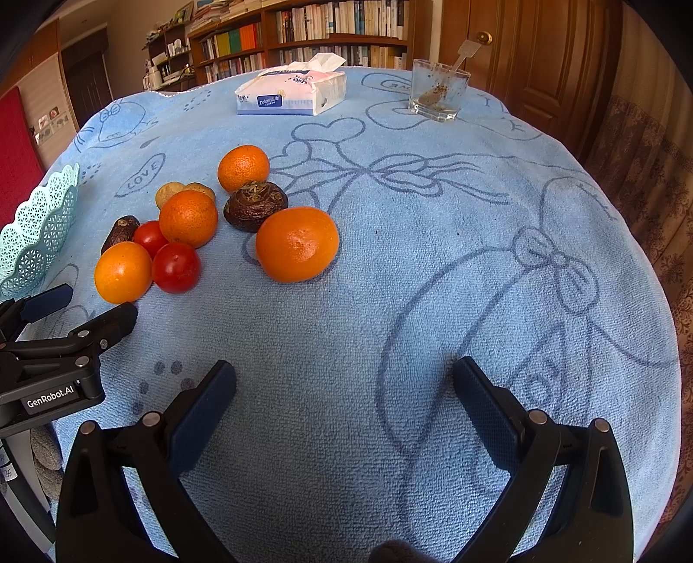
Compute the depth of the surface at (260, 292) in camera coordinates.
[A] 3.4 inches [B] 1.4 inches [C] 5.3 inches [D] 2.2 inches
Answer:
[C]
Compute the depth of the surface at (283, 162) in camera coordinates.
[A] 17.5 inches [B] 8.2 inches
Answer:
[B]
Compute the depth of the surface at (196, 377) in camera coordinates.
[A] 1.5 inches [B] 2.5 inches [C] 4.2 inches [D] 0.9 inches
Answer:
[C]
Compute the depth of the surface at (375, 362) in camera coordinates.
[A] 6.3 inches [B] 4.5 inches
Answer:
[B]
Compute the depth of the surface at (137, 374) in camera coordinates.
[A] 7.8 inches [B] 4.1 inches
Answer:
[B]
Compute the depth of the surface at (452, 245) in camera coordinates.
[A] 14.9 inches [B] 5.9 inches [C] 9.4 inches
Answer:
[B]
